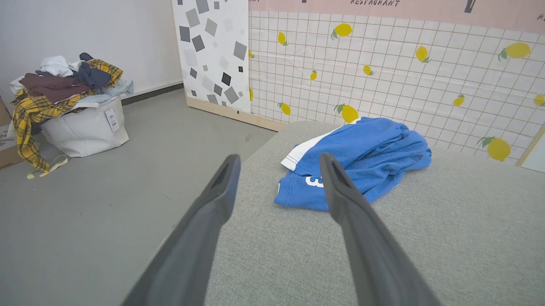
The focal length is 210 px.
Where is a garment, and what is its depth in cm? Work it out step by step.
Position in the image: (379, 150)
Endpoints: (274, 199), (421, 136)
Size in the image = sqrt((421 - 274)^2 + (199 - 136)^2) = 160 px
Physical size: about 25.2 cm
Distance from the camera = focal length * physical size / size in the image = 210 * 25.2 / 160 = 33.1 cm
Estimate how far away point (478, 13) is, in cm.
64.4
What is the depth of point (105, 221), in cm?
71.2
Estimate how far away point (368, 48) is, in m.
0.840
